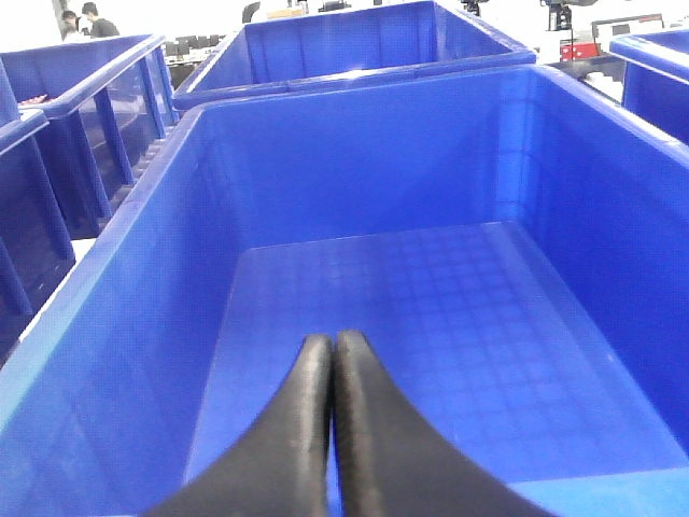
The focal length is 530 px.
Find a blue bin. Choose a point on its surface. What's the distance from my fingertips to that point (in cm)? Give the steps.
Where the fingertips would meet: at (333, 367), depth ~ 12.0 cm
Blue bin: at (340, 49), depth ~ 93.7 cm
Forward = object depth - fingertip depth = 93.7 - 12.0 = 81.7 cm
Right of the fingertips ~ 1.5 cm
Down from the fingertips ~ -35.6 cm
Total distance = sqrt(forward**2 + right**2 + down**2) = sqrt(81.7**2 + 1.5**2 + (-35.6)**2) = 89.1 cm
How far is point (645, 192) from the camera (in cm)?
32.9
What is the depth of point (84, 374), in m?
0.24
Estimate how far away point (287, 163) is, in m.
0.53
